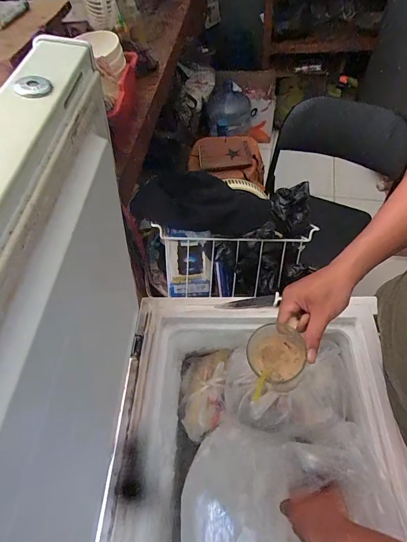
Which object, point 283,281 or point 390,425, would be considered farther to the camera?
point 283,281

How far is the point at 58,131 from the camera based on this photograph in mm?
215

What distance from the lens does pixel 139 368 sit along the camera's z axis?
580 mm

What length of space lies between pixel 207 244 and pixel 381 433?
0.453 meters

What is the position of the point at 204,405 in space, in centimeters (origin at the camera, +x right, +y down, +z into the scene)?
(0.4, 24.8, 59.9)

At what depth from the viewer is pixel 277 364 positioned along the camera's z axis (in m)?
0.424

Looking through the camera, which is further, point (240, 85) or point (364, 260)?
point (240, 85)

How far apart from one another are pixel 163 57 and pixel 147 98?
304 mm

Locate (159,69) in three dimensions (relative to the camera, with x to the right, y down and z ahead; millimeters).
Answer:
(-131, -618, 943)

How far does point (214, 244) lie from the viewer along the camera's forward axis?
2.176 ft

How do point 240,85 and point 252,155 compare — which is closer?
point 252,155

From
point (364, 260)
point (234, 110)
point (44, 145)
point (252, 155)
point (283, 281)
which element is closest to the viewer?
point (44, 145)

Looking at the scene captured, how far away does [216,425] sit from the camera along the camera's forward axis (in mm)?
617

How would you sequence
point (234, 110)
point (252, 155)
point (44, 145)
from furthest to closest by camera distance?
point (234, 110) → point (252, 155) → point (44, 145)

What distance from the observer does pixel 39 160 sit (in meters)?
0.198

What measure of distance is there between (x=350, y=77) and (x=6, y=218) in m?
2.308

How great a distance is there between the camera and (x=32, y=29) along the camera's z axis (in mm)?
420

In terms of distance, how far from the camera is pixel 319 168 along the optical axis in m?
1.742

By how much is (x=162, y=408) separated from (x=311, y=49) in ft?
7.644

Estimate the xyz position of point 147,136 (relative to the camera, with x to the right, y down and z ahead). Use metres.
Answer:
(-0.147, -0.359, 0.827)

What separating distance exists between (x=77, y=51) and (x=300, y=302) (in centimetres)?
35.9

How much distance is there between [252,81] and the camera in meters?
1.986

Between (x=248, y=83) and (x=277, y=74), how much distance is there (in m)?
0.241
